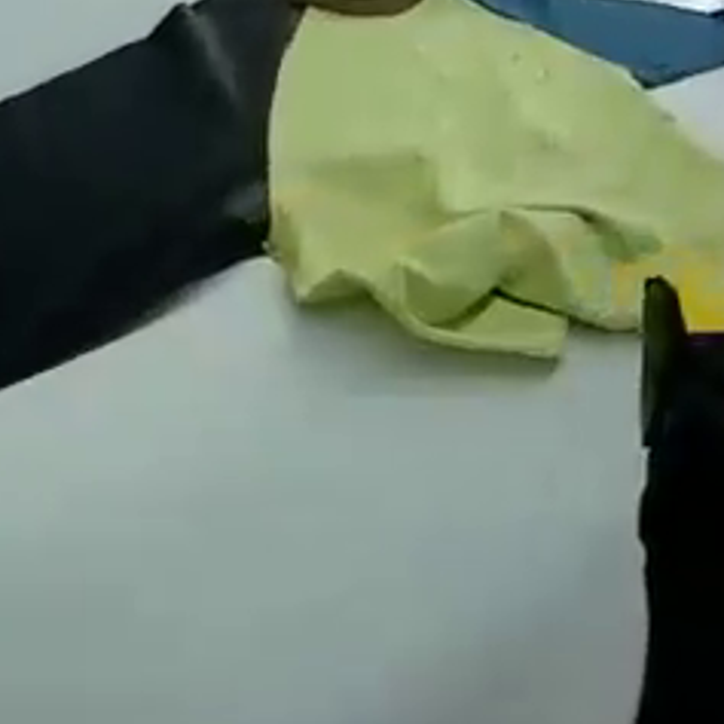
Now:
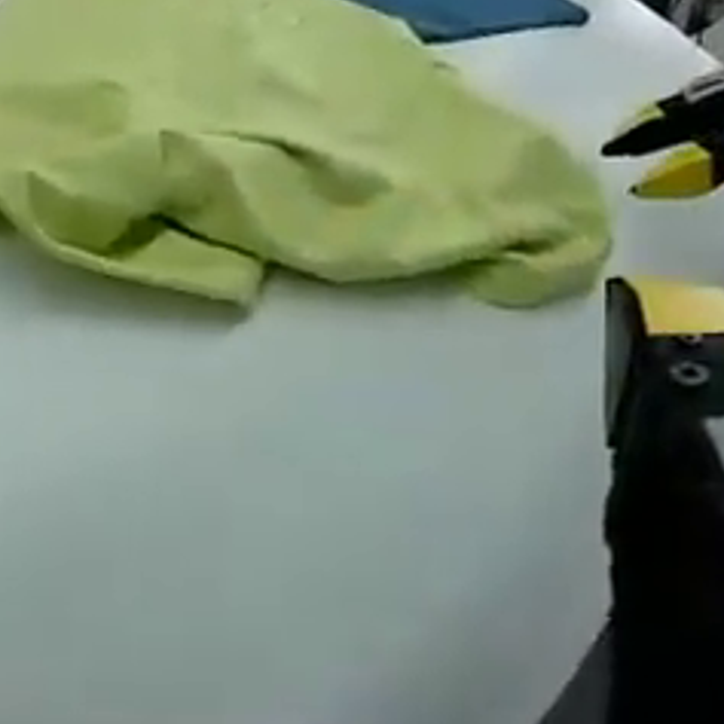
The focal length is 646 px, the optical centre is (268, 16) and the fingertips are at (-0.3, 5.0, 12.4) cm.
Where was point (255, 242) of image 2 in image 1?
[563, 303]
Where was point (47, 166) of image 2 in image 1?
[408, 254]
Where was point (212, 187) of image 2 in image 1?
[535, 260]
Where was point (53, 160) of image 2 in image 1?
[411, 247]
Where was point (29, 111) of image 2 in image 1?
[345, 186]
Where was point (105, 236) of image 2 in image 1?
[455, 312]
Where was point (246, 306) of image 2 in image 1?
[555, 360]
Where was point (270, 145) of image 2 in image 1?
[570, 213]
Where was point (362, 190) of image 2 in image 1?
[636, 249]
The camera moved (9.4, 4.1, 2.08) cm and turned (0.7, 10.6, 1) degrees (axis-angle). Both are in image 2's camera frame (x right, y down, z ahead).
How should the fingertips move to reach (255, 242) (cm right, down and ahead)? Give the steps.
Same point in image 1: (563, 303)
Lens distortion: too large to triangulate
Estimated depth ≈ 24.7 cm
Right of the camera ≈ -0.5 cm
Down from the camera ≈ 9.0 cm
Offset = (right, down, depth) - fingertips = (-0.5, 9.0, 24.7) - (-0.3, 5.0, 12.4) = (-0.2, 4.0, 12.3) cm
Between the fingers? no
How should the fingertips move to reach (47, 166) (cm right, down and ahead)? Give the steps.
Same point in image 1: (408, 254)
Lens distortion: too large to triangulate
Estimated depth ≈ 22.9 cm
Right of the camera ≈ -8.3 cm
Down from the camera ≈ 5.6 cm
Offset = (right, down, depth) - fingertips = (-8.3, 5.6, 22.9) - (-0.3, 5.0, 12.4) = (-8.0, 0.6, 10.5) cm
Between the fingers? no
